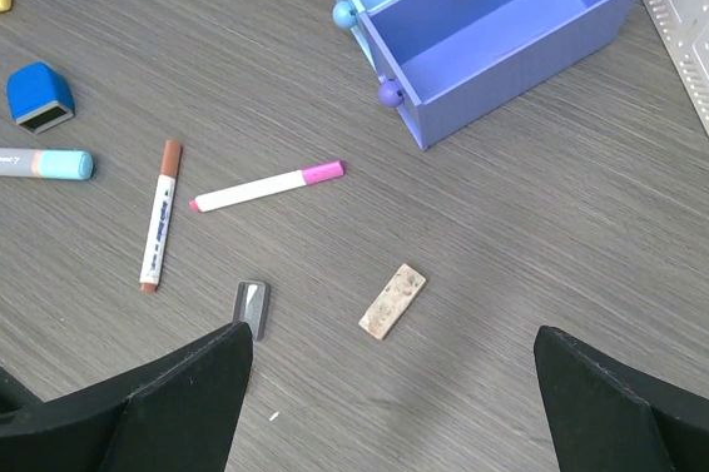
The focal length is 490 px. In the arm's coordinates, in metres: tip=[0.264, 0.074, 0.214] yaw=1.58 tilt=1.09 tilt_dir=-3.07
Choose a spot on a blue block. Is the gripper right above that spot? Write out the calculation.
Blue block: pixel (38, 93)
Spot straight below the gripper: (430, 360)
Offset right in the picture: about -0.322 m
Offset up in the picture: about 0.216 m
Picture right, in the arm's axes = (cos(yaw), sin(yaw)) = (cos(1.58), sin(1.58)) = (-0.009, 1.000)
Picture up, in the arm's axes = (-sin(yaw), cos(yaw)) = (-1.000, -0.009)
Move = offset right * picture right + offset up * picture up = -0.322 * (-0.009, 1.000) + 0.216 * (-1.000, -0.009) = (-0.213, -0.324) m
Target = tip + move = (0.264, 0.074) + (-0.213, -0.324) = (0.051, -0.250) m
Length of the move = sqrt((-0.213)^2 + (-0.324)^2) = 0.388 m
Lined up (within 0.02 m)? 0.388 >= 0.02, so no
